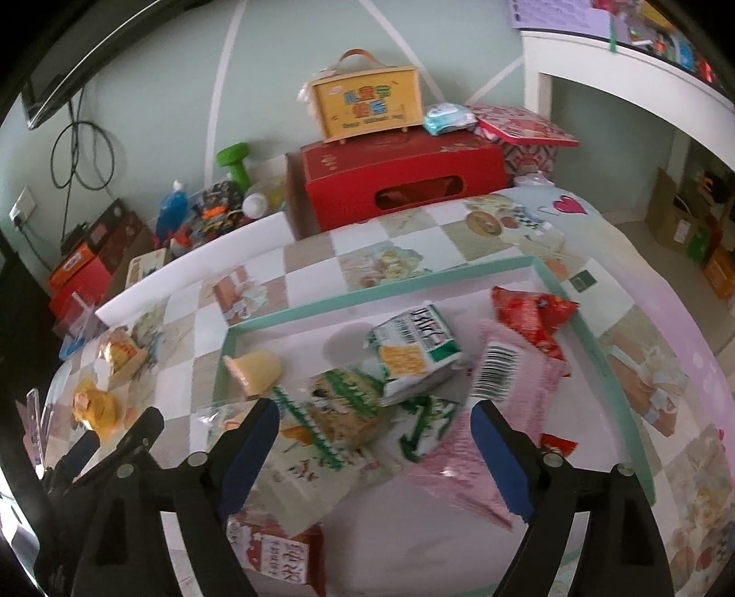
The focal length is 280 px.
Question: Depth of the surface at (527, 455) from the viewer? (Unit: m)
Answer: The camera is 0.069 m from the surface at (527, 455).

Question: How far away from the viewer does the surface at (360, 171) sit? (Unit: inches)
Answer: It's 14.8 in away.

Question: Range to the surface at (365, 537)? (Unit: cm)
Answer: It's about 14.5 cm away.

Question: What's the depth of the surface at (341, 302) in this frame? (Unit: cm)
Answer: It's 24.0 cm away.

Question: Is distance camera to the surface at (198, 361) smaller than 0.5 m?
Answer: Yes

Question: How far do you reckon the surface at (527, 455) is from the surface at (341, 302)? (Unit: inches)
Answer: Around 7.7 in, point to point.

